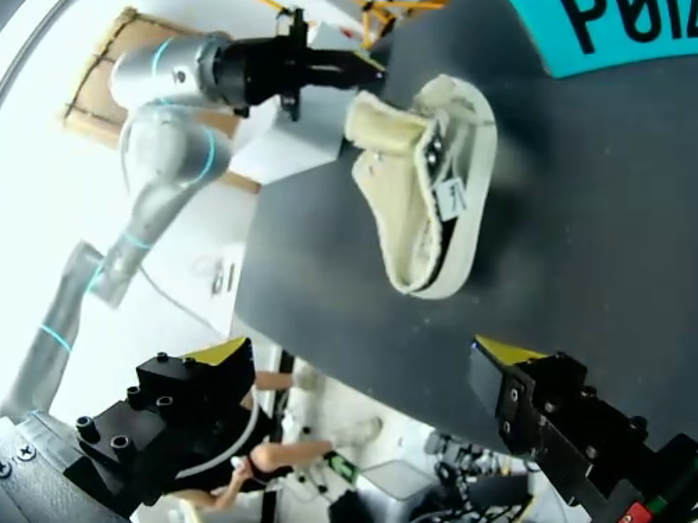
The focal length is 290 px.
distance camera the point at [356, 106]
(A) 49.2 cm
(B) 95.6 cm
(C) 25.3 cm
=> C
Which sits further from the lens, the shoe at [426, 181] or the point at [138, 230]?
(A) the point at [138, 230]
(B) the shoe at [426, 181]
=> A
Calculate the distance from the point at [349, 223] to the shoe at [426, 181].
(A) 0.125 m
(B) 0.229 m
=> B
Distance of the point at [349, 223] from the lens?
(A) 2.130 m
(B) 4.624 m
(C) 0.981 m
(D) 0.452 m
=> D
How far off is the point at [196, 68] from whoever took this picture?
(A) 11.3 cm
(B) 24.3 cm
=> B
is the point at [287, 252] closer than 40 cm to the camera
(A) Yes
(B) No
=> B
